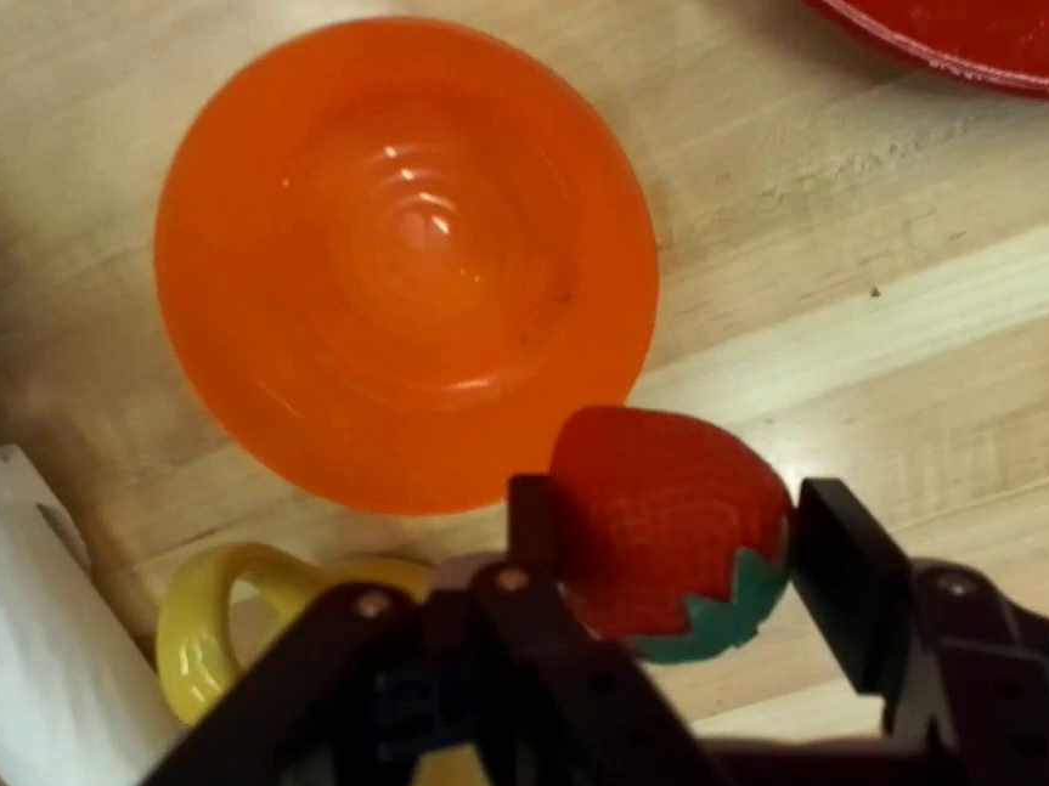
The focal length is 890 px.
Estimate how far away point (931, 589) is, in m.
0.122
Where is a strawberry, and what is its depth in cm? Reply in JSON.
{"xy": [670, 522], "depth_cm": 14.8}
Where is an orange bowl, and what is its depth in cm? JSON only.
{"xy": [264, 316], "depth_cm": 25.5}
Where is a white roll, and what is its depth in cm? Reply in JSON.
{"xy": [4, 644], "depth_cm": 26.4}
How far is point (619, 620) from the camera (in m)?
0.150
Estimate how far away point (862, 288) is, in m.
0.260
